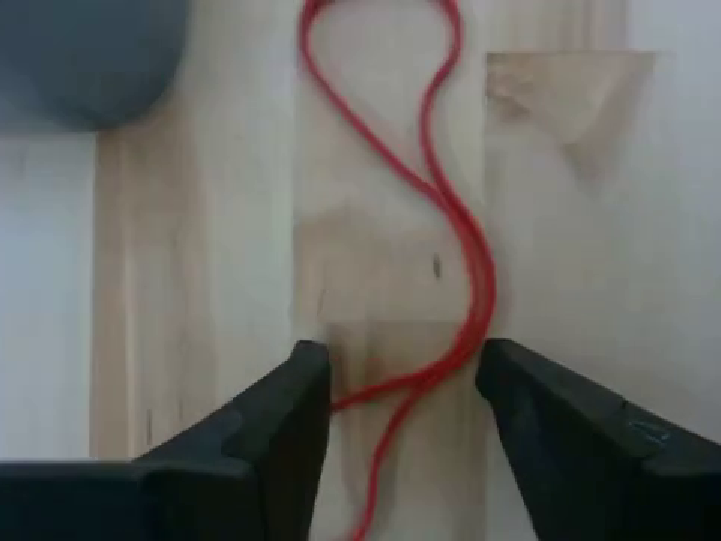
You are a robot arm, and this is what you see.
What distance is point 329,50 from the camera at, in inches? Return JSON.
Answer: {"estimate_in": 3.9}
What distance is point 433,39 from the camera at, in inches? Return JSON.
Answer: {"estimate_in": 3.9}
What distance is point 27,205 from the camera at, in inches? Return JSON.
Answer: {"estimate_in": 4.0}
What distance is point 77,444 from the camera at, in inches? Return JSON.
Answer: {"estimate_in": 4.0}
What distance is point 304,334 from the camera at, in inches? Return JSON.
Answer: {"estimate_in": 4.0}
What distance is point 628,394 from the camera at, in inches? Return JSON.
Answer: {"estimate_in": 3.8}
